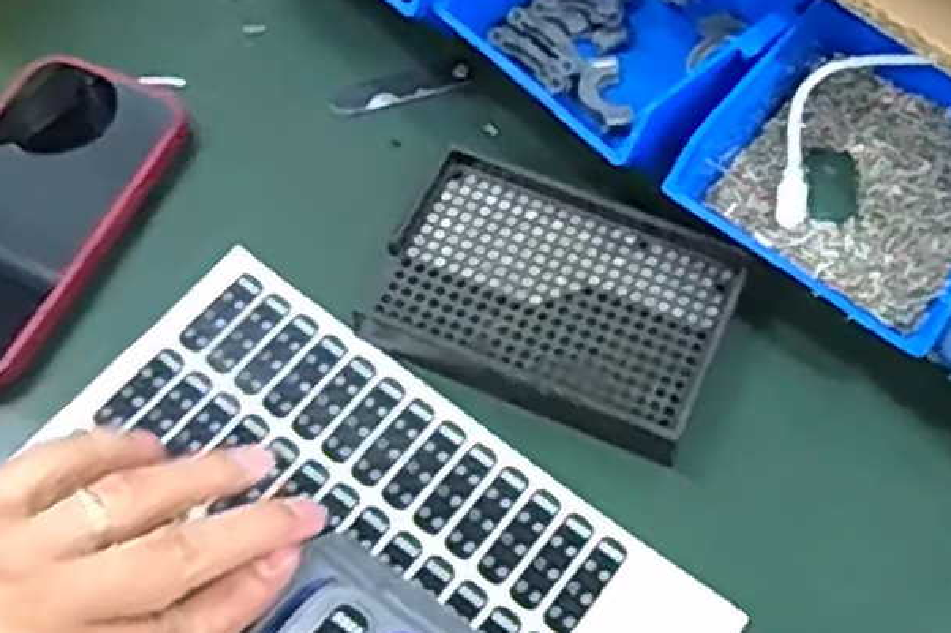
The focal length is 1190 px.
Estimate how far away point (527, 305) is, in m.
0.47
